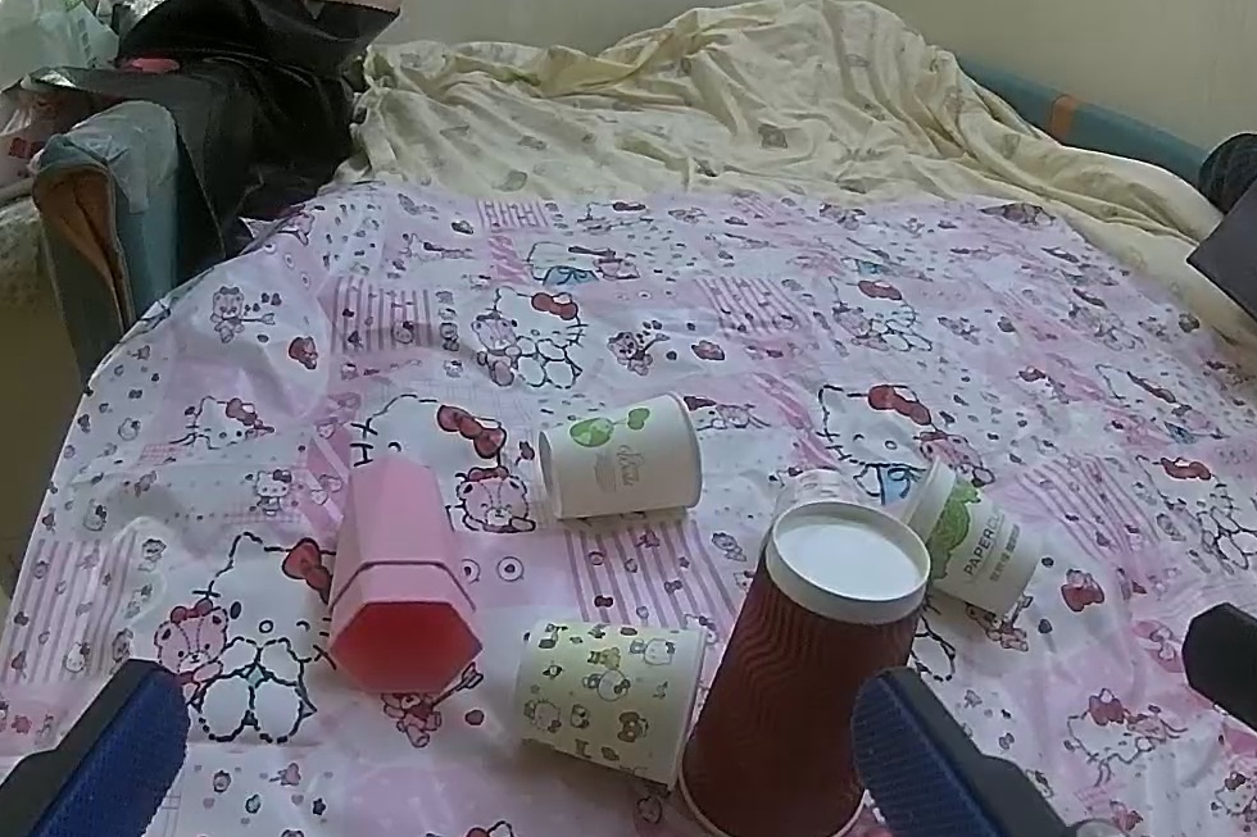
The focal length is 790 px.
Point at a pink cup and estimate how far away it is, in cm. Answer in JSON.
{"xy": [400, 608], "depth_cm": 32.6}
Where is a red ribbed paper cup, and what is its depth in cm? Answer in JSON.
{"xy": [835, 596], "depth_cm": 23.4}
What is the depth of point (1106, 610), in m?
0.370
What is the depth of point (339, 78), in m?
1.202
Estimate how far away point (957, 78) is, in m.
1.274
